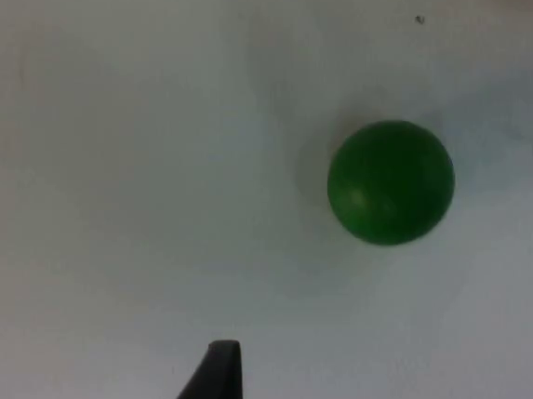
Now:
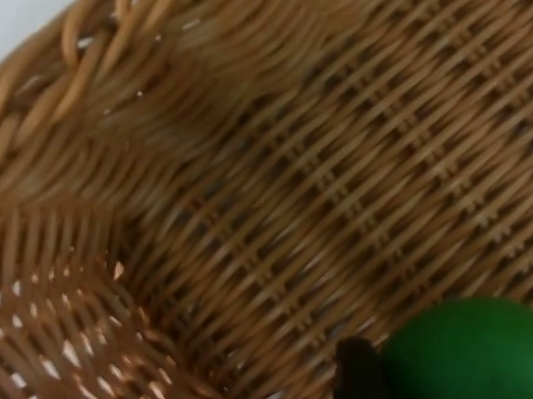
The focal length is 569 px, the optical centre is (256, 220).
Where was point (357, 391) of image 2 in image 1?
on the gripper
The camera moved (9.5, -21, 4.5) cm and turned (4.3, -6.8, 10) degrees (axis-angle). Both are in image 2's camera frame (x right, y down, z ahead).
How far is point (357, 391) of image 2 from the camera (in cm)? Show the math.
Same point in image 1: it moves with the camera, so can't triangulate
Depth ≈ 8.8 cm
